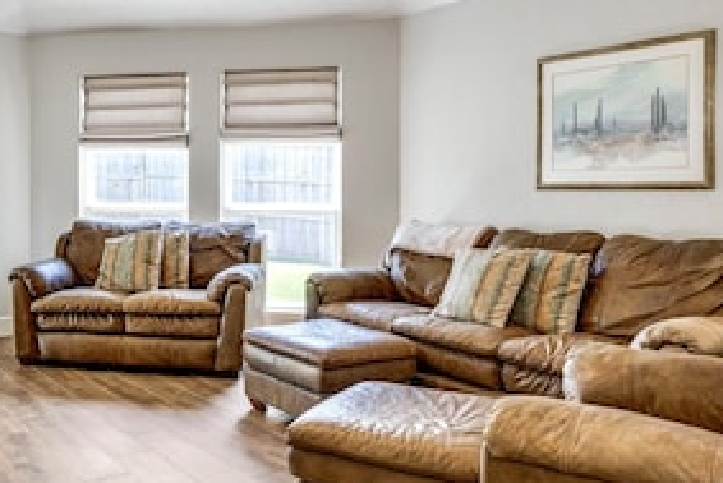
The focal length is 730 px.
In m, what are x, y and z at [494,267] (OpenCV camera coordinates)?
(0.65, 0.12, 4.12)

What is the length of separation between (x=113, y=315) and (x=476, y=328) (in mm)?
2126

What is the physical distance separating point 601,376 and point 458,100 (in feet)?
9.93

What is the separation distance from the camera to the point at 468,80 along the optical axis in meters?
5.09

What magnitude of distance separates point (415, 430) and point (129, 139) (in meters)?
3.87

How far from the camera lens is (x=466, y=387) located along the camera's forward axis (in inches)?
151

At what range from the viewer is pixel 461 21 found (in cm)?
509

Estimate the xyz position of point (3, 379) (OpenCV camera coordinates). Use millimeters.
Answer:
(-2128, 832, 4021)

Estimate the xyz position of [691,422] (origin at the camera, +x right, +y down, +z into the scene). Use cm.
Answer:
(88, 50, 234)

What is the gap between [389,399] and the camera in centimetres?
262

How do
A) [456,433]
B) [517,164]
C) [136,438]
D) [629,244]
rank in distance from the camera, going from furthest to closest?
[517,164]
[629,244]
[136,438]
[456,433]

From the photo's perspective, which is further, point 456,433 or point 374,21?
point 374,21

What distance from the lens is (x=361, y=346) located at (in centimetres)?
360

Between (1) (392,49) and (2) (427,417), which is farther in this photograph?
(1) (392,49)

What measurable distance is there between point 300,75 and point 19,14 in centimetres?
220

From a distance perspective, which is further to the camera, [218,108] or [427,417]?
[218,108]

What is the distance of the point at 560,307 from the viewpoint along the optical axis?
396 cm

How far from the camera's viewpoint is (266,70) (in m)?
5.41

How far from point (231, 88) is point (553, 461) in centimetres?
421

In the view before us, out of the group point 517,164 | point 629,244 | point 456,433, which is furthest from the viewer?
point 517,164

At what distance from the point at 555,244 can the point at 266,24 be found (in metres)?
2.60

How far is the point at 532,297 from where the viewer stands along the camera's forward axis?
402 cm

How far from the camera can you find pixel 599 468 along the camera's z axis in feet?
5.82
